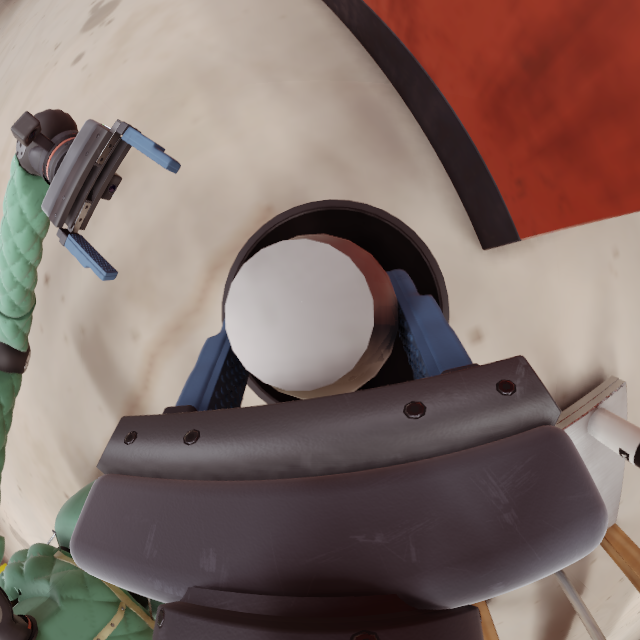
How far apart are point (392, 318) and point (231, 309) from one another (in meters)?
0.059

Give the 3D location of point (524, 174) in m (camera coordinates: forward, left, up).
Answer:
(0.287, -0.252, 0.179)

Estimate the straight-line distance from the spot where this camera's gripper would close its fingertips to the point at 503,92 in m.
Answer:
0.337

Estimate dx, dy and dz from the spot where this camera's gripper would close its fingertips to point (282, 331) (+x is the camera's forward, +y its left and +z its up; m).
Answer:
(-0.064, 0.011, -0.012)

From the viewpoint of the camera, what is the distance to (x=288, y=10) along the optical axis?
1.564 ft

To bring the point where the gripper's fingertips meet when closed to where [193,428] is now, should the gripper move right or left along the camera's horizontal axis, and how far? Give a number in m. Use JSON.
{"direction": "left", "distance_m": 0.030}

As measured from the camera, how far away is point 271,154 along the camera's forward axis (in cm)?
52.5

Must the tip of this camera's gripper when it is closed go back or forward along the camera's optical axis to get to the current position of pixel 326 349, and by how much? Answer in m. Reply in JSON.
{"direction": "back", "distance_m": 0.066}

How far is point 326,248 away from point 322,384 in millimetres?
39

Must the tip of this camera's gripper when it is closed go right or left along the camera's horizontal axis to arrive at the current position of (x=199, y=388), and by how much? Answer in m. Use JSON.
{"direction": "left", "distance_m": 0.041}

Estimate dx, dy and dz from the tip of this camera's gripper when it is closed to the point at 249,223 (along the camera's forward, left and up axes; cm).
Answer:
(39.0, 13.2, 17.2)

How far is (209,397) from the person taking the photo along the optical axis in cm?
9.4

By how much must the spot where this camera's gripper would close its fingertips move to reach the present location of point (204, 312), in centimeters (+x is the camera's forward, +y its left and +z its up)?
(41.7, 22.6, 0.6)

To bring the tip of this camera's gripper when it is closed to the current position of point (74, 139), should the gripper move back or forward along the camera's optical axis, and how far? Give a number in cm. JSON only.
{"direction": "forward", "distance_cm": 5.0}

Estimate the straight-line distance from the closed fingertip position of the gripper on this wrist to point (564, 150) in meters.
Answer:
0.296

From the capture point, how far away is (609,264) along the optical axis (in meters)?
0.471

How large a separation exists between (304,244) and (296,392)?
0.059 meters

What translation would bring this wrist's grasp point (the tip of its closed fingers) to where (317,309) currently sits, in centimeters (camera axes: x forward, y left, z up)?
(-6.6, 0.0, -0.6)

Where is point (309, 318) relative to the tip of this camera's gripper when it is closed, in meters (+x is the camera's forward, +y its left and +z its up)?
(-0.065, 0.003, -0.008)

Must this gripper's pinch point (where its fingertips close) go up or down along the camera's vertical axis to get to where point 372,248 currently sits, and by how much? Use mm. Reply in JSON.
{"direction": "up", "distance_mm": 90}
